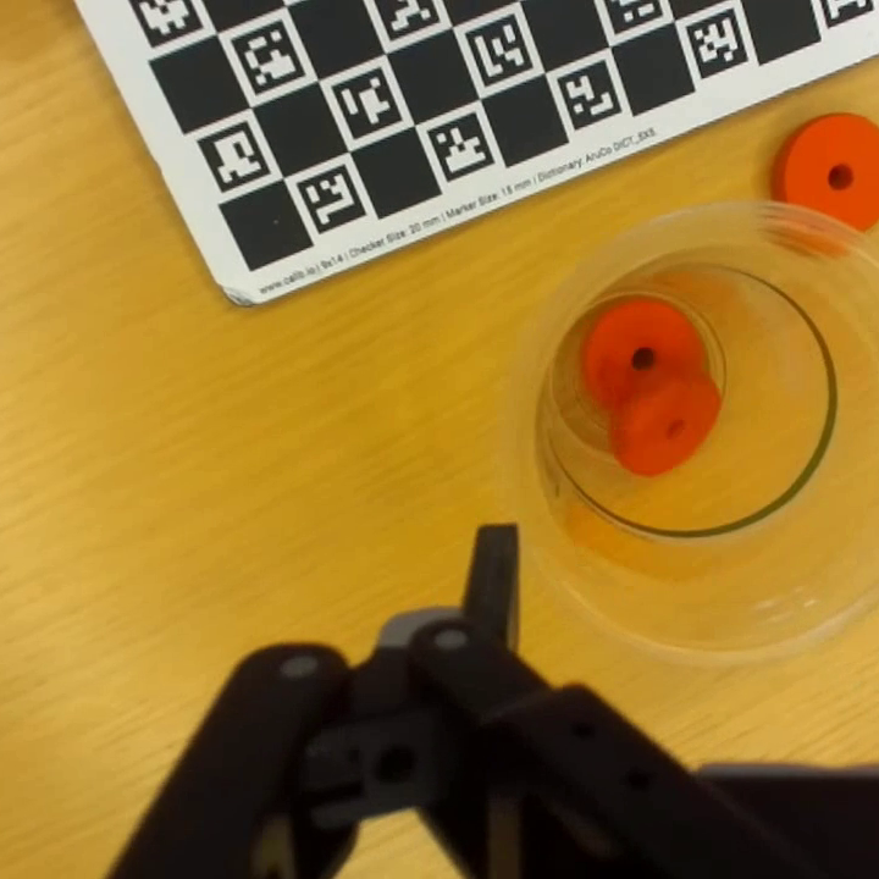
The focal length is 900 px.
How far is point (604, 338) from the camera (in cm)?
27.3
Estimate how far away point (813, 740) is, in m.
0.321
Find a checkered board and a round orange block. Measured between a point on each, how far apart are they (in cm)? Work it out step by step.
Checkered board: pixel (352, 120), depth: about 25.2 cm
Round orange block: pixel (834, 178), depth: about 27.4 cm
Difference in the image plane: about 14.3 cm
Depth difference = 27.4 - 25.2 = 2.2 cm
Distance = sqrt(difference in the image plane^2 + depth difference^2) = sqrt(14.3^2 + 2.2^2) = 14.5 cm
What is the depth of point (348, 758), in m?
0.111
